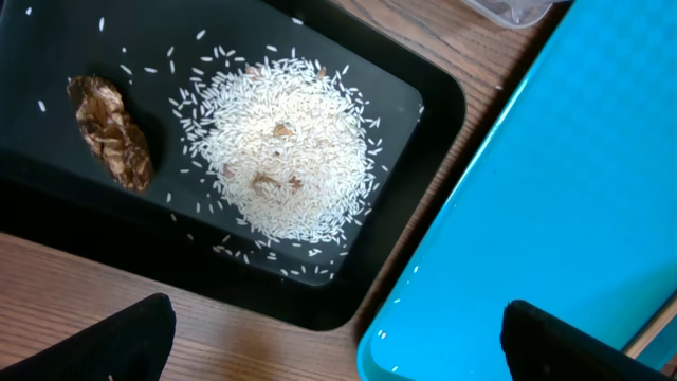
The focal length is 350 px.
teleop check: sideways distance from claw to the black tray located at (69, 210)? Report lengths in cm.
left: 17.2
Please report the distance between the lens and the black tray. Report lengths in cm. Leave out the unit.
21.7
